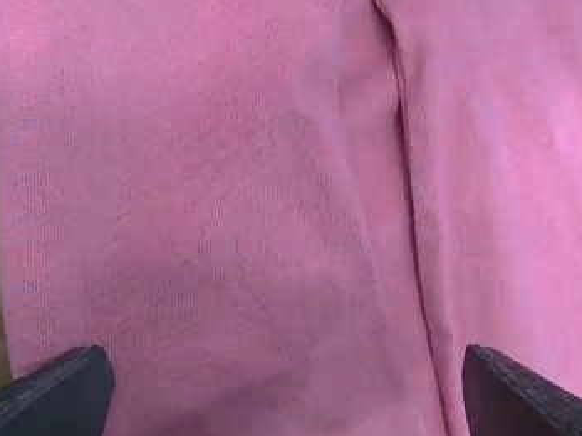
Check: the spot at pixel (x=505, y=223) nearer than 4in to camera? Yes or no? No.
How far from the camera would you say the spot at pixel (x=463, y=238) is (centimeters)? Roughly 20cm.
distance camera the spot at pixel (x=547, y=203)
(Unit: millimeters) Roughly 219mm.
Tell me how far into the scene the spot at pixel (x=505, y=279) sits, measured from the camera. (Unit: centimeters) Roughly 20cm.
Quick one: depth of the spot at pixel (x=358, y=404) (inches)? Roughly 7in.
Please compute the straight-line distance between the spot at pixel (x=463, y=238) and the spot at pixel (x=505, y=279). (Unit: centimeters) Roughly 2cm.
